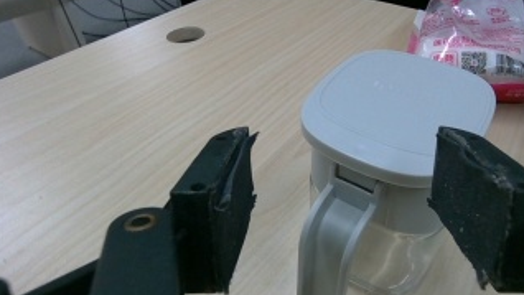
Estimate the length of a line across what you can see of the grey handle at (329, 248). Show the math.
True size ≈ 2.1 cm
Endpoints: (301, 239), (351, 255)
Size in pixels = sqrt((351 - 301)^2 + (255 - 239)^2) = 52 px
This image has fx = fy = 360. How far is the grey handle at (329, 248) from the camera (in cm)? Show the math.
Distance = focal length * true size / size in pixels = 360 * 2.1 / 52 = 14.5 cm
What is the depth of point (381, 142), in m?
0.139
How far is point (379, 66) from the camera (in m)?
0.183
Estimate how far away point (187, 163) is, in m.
0.289
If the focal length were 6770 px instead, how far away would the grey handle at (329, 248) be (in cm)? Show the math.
Distance = focal length * true size / size in pixels = 6770 * 2.1 / 52 = 273.4 cm
